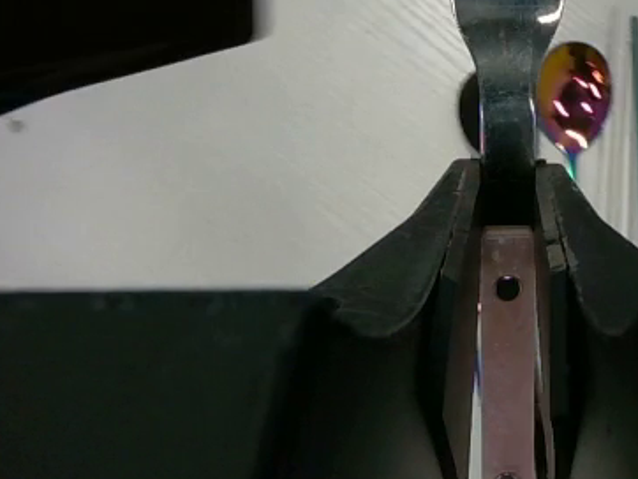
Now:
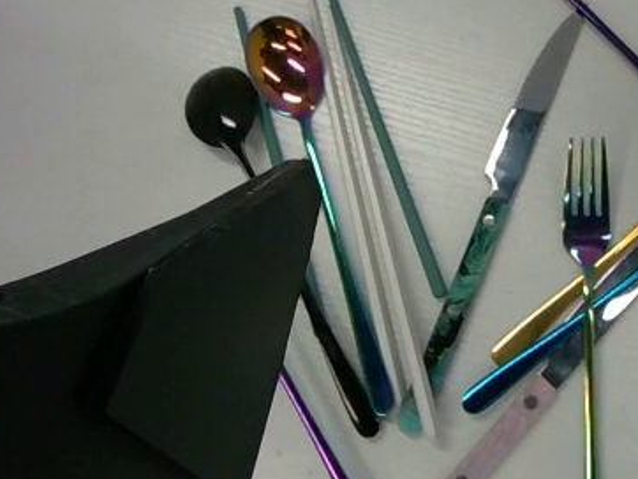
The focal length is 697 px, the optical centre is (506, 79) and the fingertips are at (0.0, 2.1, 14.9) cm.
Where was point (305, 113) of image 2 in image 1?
[576, 151]
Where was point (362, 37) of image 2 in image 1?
out of view
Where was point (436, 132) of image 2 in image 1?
out of view
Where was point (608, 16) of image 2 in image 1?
out of view
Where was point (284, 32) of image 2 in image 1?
[592, 73]
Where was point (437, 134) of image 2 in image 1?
out of view
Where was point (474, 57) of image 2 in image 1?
out of view
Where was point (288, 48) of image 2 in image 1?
[589, 90]
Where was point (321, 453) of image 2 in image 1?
out of view
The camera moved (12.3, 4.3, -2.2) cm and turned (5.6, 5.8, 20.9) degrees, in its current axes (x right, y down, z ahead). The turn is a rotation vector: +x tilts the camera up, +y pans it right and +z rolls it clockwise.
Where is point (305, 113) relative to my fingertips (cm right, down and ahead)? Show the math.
Same point in image 1: (576, 151)
Lens distortion: small
With the camera's turn undone = (576, 151) rotated by (-5.6, -5.8, -20.9) degrees = (541, 201)
Parallax in x = 541 − 305 = 236 px
Pixels from centre = 541 − 506 = 35 px
Depth = (focal length × move right − pixels from centre × move ahead) ÷ parallax = (697 × 12.3 − 35 × (-2.2)) ÷ 236 = (8573.1 − (-77)) ÷ 236 = 8650.1 ÷ 236 = 36.7 cm
Right of the camera = (x − centre x) × depth ÷ focal length = (305 − 506) × 36.7 ÷ 697 = -10.6 cm
Down from the camera = (y − centre y) × depth ÷ focal length = (113 − 79) × 36.7 ÷ 697 = 1.8 cm
Offset = (right, down, depth) − fingertips = (-10.6, 1.8, 36.7) − (0.0, 2.1, 14.9) = (-10.6, -0.3, 21.8) cm
Between the fingers? no
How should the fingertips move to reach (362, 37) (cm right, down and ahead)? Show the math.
Same point in image 1: out of view, so can't triangulate
Depth ≈ 38.6 cm
Right of the camera = (x − centre x) × depth ÷ focal length = (362 − 506) × 38.6 ÷ 697 = -8.0 cm
Down from the camera = (y − centre y) × depth ÷ focal length = (37 − 79) × 38.6 ÷ 697 = -2.3 cm
Offset = (right, down, depth) − fingertips = (-8.0, -2.3, 38.6) − (0.0, 2.1, 14.9) = (-8.0, -4.4, 23.7) cm
Between the fingers? no
